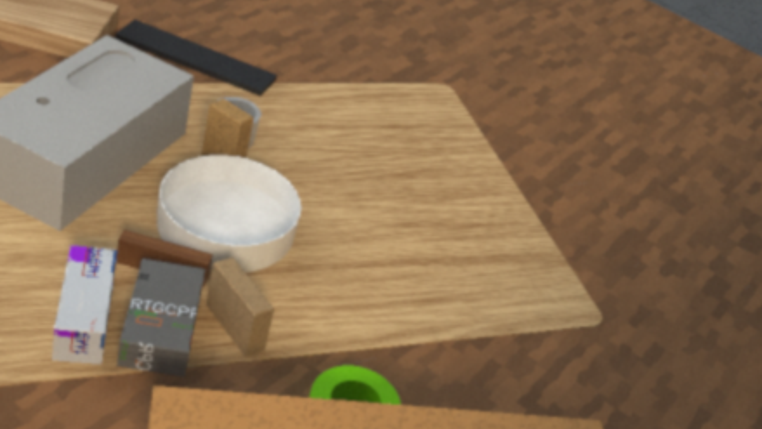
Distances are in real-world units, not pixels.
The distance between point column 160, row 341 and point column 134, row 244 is 91 millimetres.
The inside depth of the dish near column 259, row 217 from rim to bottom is 23 millimetres.
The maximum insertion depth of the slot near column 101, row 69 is 3 millimetres.
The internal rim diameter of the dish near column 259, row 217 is 99 millimetres.
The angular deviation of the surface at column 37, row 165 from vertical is 1 degree.
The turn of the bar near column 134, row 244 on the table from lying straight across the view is 9 degrees.
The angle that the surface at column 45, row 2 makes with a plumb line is 90 degrees.
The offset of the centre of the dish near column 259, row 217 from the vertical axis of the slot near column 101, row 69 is 144 millimetres.
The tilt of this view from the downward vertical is 52 degrees.
